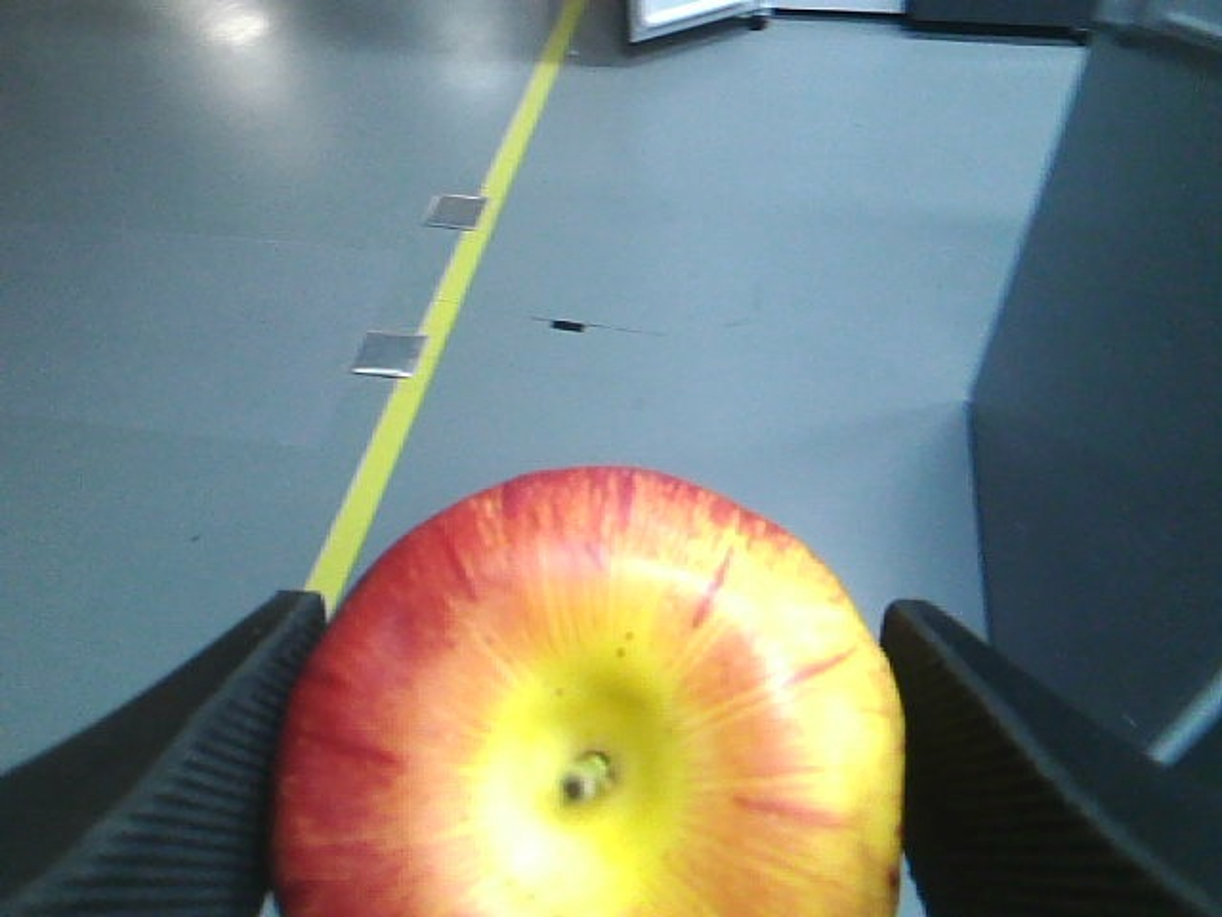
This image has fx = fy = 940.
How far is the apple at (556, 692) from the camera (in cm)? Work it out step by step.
True size ≈ 7.3 cm
Opposite edges: (294, 692), (896, 692)
Size in pixels = 896 − 294 = 602 px
Depth = focal length × true size ÷ size in pixels = 940 × 7.3 ÷ 602 = 11.4 cm
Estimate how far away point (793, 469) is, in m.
1.540
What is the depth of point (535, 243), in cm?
197.0
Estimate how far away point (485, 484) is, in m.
1.554
